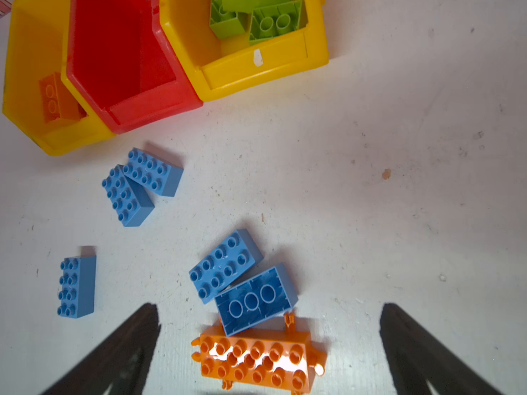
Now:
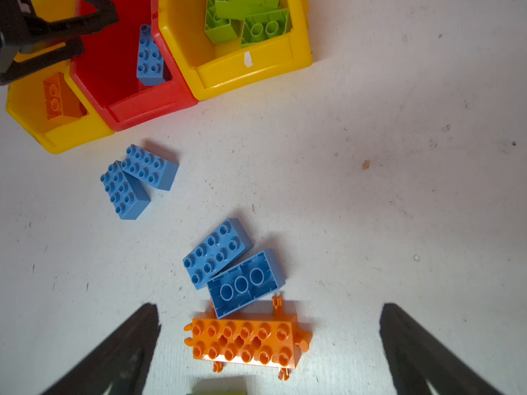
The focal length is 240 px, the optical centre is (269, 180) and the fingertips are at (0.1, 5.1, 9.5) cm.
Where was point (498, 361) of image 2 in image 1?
out of view
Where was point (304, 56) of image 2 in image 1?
[320, 54]
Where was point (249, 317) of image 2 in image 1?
[259, 334]
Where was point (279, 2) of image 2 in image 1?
out of view
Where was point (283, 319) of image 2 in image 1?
[296, 339]
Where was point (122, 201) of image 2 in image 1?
[124, 207]
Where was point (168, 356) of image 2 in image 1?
[175, 369]
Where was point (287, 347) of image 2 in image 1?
[300, 370]
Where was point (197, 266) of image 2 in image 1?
[204, 279]
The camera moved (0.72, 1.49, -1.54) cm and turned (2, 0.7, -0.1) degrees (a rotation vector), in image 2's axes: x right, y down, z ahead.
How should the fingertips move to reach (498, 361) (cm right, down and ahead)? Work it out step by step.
Match in image 1: out of view, so can't triangulate
Depth ≈ 16.0 cm
Right of the camera ≈ 15.4 cm
Down from the camera ≈ 11.3 cm
Offset = (right, down, depth) - fingertips = (15.4, 11.3, 16.0) - (0.1, 5.1, 9.5) = (15.3, 6.2, 6.5) cm
Between the fingers? no
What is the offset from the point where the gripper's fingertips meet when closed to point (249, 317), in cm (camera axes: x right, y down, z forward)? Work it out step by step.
Match in image 1: (259, 334)
Lens distortion: small
With the camera's turn undone = (259, 334) rotated by (-2, -0.7, 0.1) degrees = (256, 346)
Shift in y = 346 - 317 = 29 px
Pixels from centre = 346 - 180 = 166 px
Depth = (focal length · move down - pixels from centre · move ahead) / shift = (240 · 1.49 - 166 · (-1.54)) / 29 = (357.6 - (-255.64)) / 29 = 613.24 / 29 = 21.1 cm
Right of the camera ≈ -1.8 cm
Down from the camera ≈ 11.2 cm
Offset = (right, down, depth) - fingertips = (-1.8, 11.2, 21.1) - (0.1, 5.1, 9.5) = (-1.9, 6.1, 11.6) cm
Between the fingers? no
